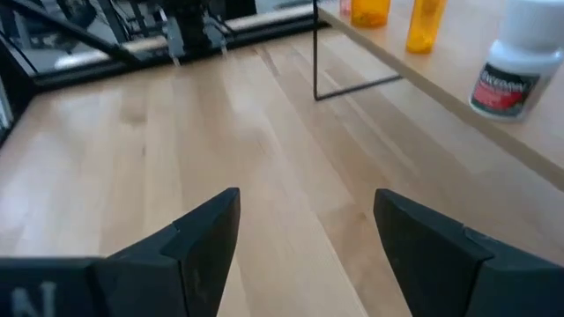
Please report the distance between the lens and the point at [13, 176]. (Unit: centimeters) 39.9
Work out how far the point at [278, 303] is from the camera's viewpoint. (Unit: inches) 9.8
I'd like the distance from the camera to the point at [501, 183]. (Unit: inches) 12.5
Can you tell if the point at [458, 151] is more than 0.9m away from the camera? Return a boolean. False
